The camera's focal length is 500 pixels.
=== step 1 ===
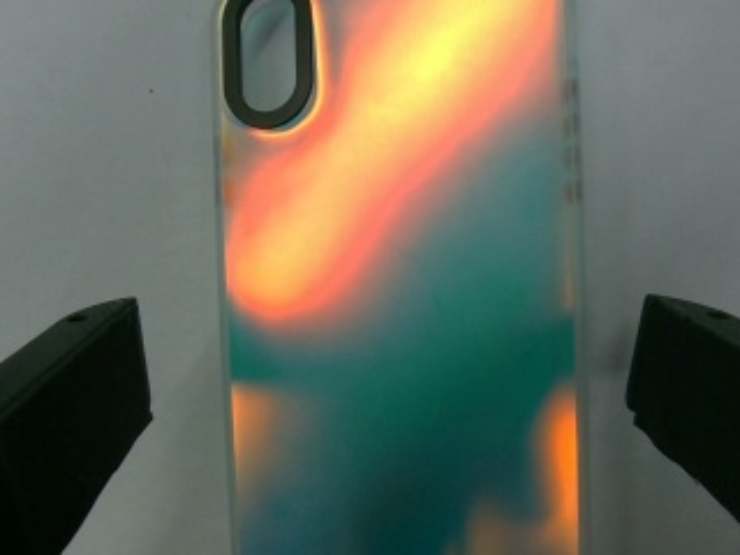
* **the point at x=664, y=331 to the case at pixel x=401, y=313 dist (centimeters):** 4.4
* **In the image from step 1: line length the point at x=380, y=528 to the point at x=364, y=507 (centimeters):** 0.5
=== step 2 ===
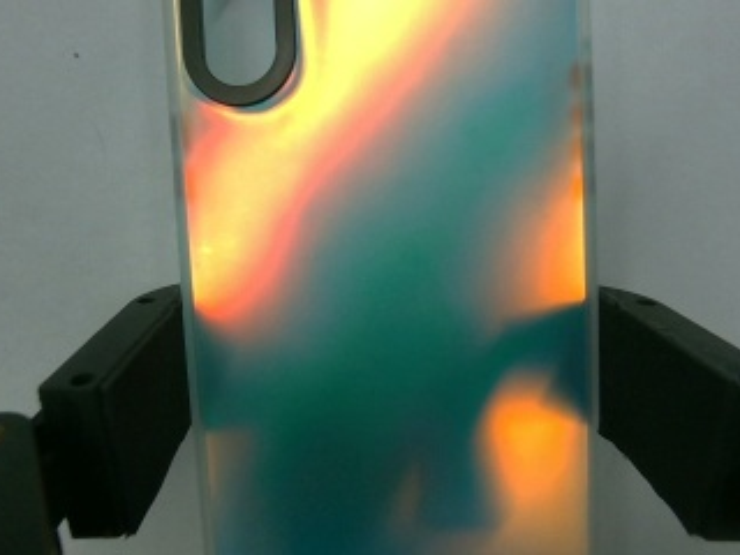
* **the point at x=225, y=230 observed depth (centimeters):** 8.1
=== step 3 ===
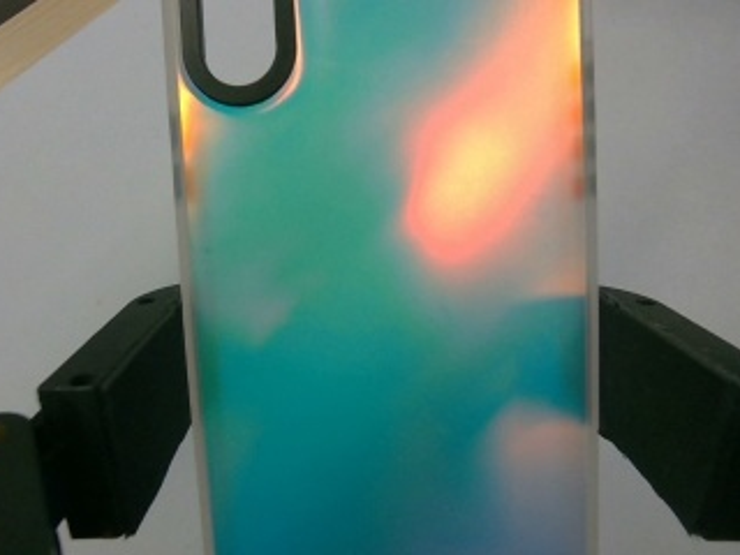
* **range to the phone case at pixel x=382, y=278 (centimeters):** 7.8
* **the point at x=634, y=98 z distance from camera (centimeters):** 24.5
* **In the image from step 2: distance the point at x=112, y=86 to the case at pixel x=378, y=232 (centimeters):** 6.5
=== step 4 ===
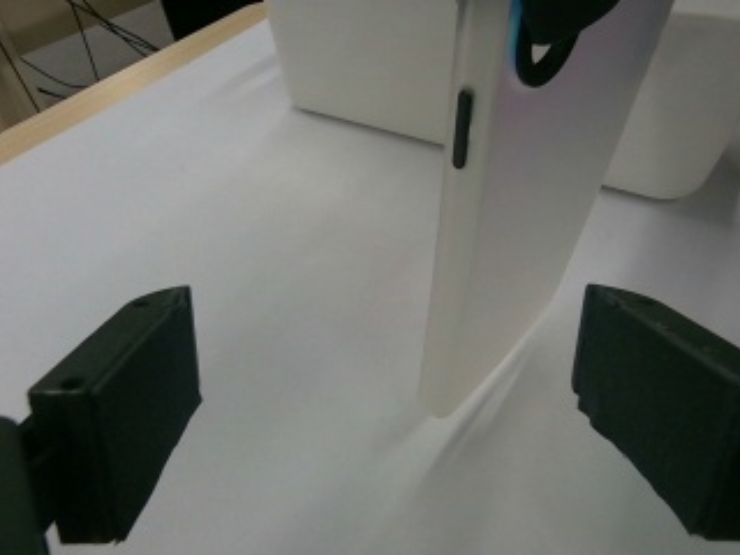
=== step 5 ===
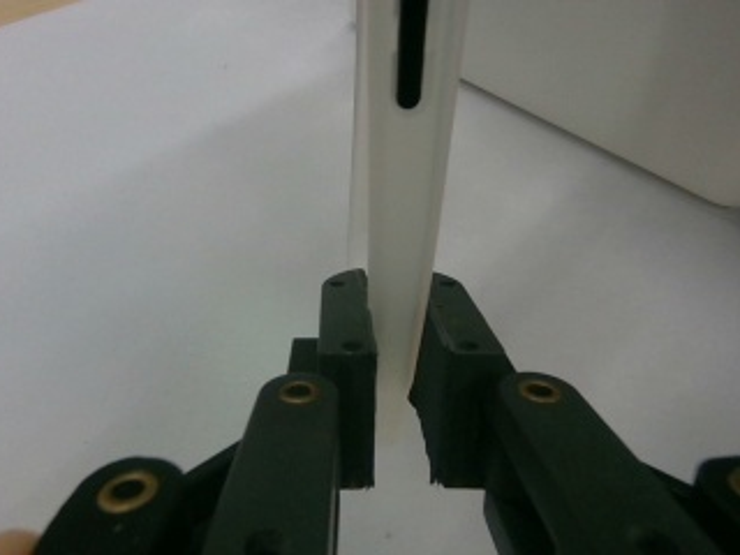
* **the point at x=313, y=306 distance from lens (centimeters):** 20.7
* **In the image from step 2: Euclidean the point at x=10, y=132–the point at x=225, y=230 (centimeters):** 5.8
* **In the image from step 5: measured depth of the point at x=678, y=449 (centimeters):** 18.9
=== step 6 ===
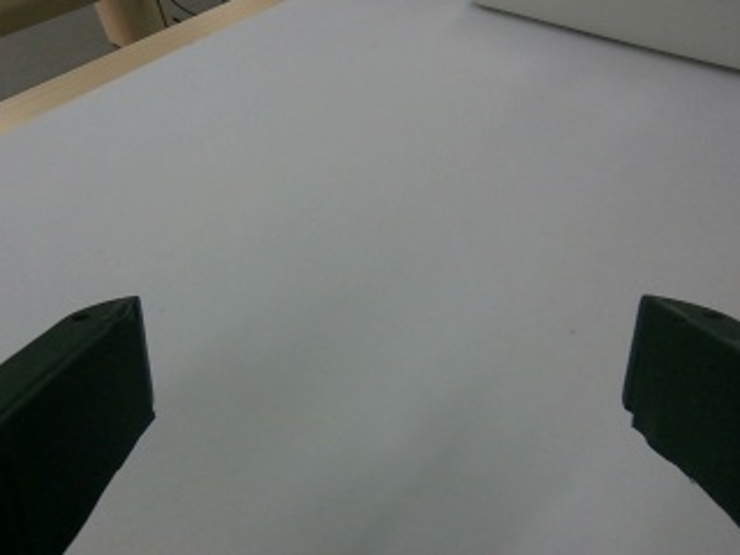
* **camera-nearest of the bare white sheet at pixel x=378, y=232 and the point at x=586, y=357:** point at x=586, y=357
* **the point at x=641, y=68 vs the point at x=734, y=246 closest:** point at x=734, y=246
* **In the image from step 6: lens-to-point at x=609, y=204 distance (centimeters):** 25.3
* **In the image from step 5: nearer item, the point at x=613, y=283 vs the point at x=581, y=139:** point at x=613, y=283
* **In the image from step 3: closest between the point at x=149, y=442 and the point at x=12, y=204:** point at x=149, y=442
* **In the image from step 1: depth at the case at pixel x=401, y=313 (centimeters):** 9.7
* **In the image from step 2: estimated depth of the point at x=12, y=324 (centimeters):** 10.2
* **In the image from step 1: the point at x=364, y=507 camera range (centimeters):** 9.8
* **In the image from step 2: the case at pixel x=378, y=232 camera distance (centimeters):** 8.2
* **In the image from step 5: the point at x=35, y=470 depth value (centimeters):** 15.7
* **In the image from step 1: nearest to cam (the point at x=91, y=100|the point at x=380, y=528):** point at x=380, y=528
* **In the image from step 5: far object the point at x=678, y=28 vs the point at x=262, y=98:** point at x=262, y=98
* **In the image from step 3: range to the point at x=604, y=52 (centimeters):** 26.2
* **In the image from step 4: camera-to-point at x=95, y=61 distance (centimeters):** 174.8
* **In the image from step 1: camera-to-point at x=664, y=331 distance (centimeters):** 8.2
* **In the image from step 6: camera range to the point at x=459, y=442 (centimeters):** 17.9
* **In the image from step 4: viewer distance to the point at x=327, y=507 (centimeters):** 17.7
